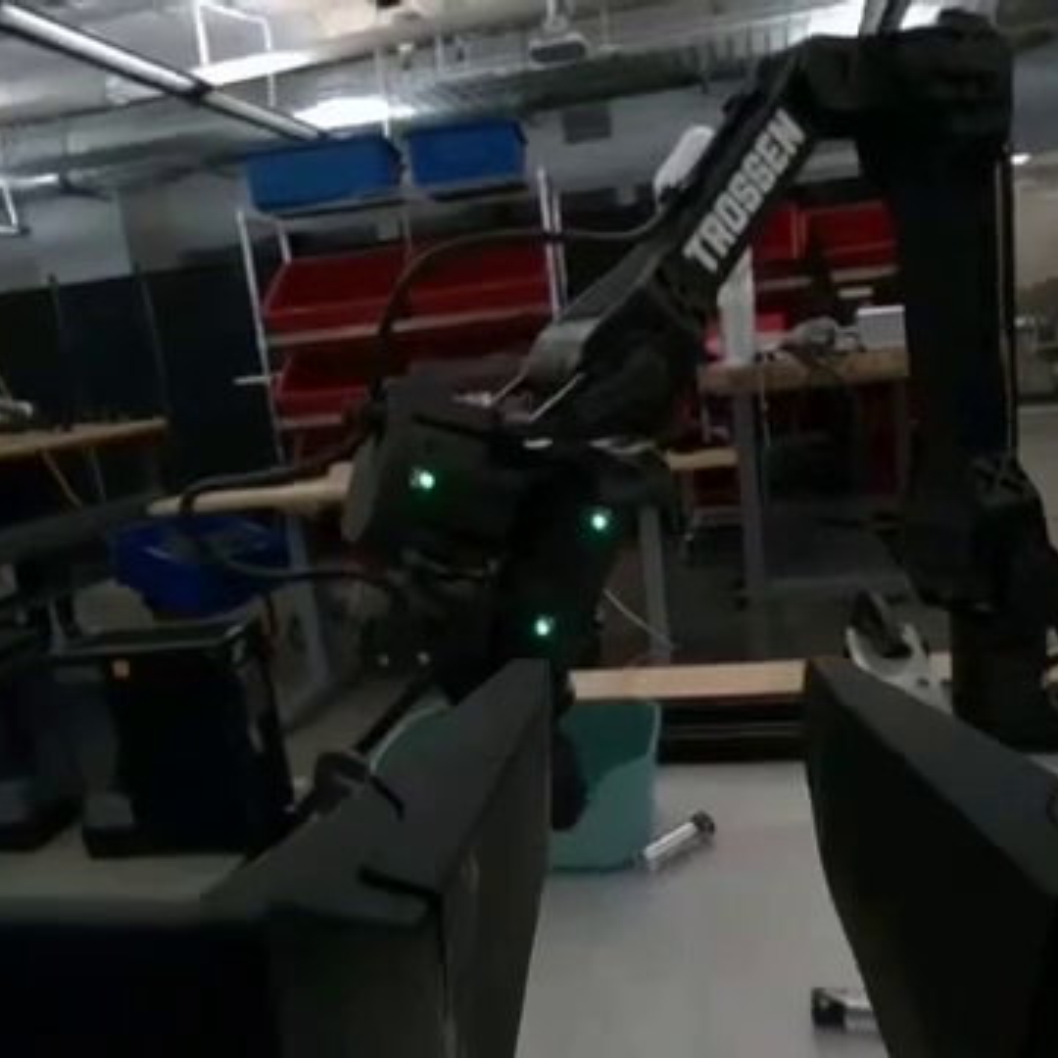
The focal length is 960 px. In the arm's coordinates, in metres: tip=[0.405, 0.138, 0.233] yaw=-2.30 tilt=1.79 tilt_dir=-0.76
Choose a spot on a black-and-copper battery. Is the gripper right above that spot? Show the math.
Black-and-copper battery: at (841, 1009)
Where the gripper would land: below the image
Error right in the image ≈ 0.066 m
Error up in the image ≈ 0.233 m
Image right, in the arm's axes = (cos(yaw), sin(yaw)) = (cos(-2.30), sin(-2.30)) = (-0.666, -0.746)
Image up, in the arm's axes = (-sin(yaw), cos(yaw)) = (0.746, -0.666)
Move = error right × image right + error up × image up = 0.066 × (-0.666, -0.746) + 0.233 × (0.746, -0.666) = (0.130, -0.204) m
Target = tip + move = (0.405, 0.138) + (0.130, -0.204) = (0.535, -0.066) m
Distance to move = √(0.130² + (-0.204)²) = 0.242 m
Lined up (within 0.02 m)? 0.242 ≥ 0.02, so no
